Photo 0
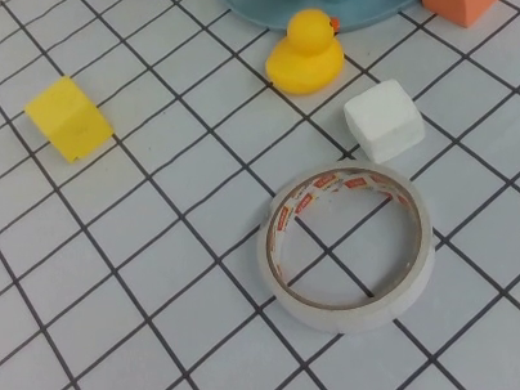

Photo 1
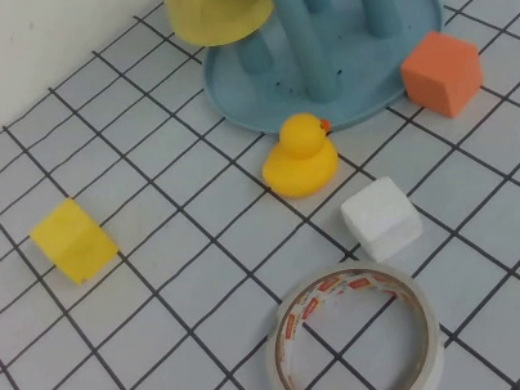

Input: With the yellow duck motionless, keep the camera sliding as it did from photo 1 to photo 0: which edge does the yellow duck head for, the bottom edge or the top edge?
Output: The top edge.
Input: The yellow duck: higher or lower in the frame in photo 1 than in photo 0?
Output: Lower.
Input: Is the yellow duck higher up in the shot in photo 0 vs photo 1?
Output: Yes.
